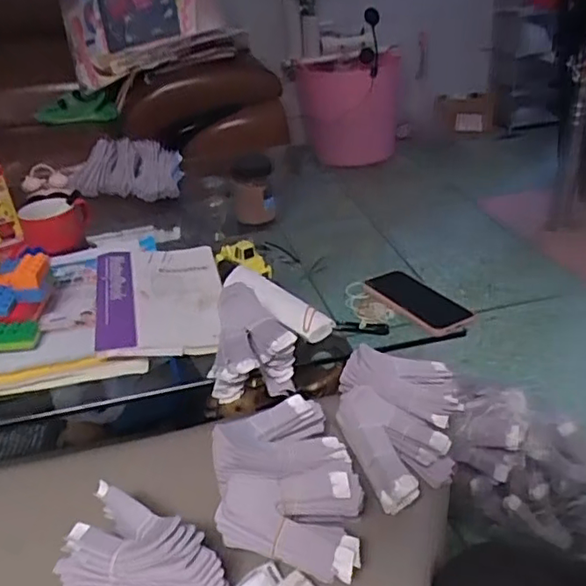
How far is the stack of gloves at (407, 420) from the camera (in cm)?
64.0
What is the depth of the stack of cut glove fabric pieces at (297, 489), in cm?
56.2
